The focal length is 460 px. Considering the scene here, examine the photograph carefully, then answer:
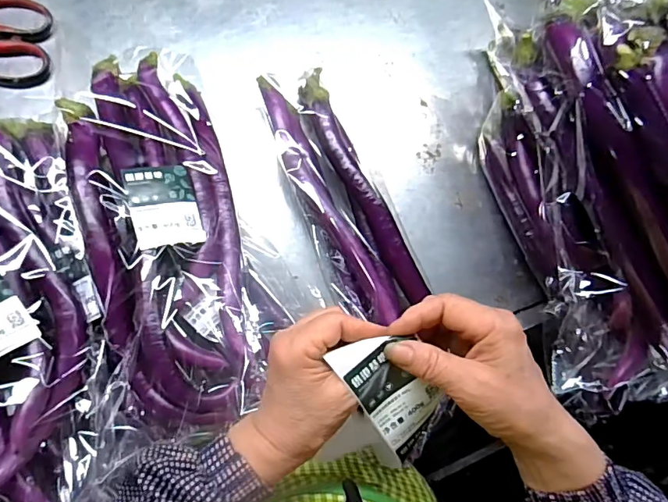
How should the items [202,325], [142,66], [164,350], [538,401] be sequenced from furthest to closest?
[142,66]
[202,325]
[164,350]
[538,401]

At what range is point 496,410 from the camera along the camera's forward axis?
0.286m

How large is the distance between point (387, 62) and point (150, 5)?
0.287m

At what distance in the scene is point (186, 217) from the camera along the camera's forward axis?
438mm

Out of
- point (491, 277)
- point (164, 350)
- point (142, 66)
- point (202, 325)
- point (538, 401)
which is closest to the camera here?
point (538, 401)

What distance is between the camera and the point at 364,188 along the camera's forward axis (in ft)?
1.629

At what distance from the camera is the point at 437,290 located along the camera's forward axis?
542mm

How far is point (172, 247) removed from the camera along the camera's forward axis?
1.382ft

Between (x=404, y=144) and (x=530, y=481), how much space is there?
39.9 cm

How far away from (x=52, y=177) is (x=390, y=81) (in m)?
0.394

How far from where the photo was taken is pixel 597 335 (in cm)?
48.1

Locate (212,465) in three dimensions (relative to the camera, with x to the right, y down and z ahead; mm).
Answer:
(-81, 144, 298)

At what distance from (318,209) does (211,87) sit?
0.202m

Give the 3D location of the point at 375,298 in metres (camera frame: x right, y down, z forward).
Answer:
(0.043, 0.050, 0.473)

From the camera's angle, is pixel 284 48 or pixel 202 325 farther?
pixel 284 48

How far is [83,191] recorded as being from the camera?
43.4cm

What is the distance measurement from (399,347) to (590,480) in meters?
0.152

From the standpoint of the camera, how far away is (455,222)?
56.9 centimetres

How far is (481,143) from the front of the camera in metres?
0.577

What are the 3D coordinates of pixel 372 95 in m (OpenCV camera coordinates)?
(0.047, -0.188, 0.587)

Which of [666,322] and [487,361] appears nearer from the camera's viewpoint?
[487,361]

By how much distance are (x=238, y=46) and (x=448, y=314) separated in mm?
429

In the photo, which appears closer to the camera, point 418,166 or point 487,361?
point 487,361
